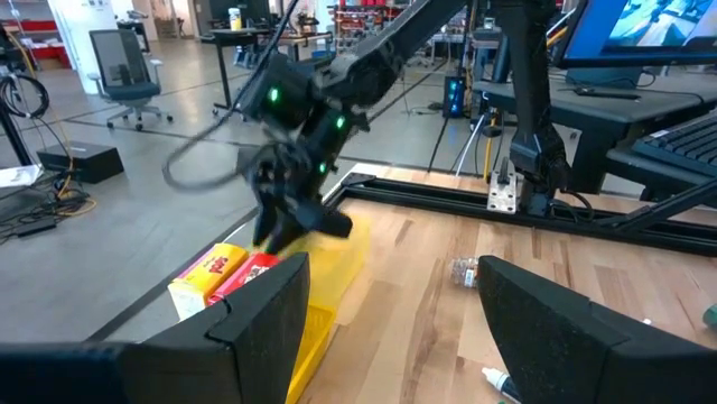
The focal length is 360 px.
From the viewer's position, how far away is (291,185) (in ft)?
1.396

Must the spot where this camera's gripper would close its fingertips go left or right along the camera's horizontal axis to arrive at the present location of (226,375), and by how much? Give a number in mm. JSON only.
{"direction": "left", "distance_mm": 31}

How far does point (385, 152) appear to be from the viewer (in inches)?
130.47

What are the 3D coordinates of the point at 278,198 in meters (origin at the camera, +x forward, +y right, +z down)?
(0.435, -0.100, -0.009)

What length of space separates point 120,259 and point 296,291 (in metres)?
2.305

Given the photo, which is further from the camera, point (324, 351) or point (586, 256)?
point (586, 256)

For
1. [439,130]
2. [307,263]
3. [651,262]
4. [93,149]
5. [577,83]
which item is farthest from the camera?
[439,130]

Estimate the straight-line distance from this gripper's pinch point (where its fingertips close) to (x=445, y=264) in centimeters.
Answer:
46.8

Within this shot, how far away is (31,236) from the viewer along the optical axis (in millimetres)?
2163

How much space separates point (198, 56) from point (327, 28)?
8.136 ft

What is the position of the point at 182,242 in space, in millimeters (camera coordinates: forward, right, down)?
(2101, -1045, 219)

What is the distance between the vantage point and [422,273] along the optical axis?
1.766ft

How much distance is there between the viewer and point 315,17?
5.000m

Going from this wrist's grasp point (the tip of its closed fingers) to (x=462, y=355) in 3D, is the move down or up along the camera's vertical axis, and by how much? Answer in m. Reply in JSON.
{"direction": "down", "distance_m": 0.151}

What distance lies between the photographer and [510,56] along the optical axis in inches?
21.16

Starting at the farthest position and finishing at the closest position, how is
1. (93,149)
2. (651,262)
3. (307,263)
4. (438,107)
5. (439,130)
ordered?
1. (438,107)
2. (439,130)
3. (93,149)
4. (651,262)
5. (307,263)

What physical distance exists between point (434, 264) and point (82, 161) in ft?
10.166

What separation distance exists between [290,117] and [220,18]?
3.838m

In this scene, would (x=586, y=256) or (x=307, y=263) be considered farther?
(x=586, y=256)

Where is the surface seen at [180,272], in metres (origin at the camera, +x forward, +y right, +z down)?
(1.882, -0.942, 0.348)

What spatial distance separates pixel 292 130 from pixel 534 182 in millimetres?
433

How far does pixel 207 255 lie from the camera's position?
1.204 ft

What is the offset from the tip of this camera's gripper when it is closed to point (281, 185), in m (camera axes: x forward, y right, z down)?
(0.314, -0.103, -0.042)

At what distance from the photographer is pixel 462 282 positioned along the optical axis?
510 mm

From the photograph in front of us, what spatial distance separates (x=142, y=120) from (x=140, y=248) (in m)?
2.718

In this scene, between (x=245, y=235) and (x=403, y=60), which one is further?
(x=245, y=235)

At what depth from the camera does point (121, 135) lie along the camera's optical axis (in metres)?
3.731
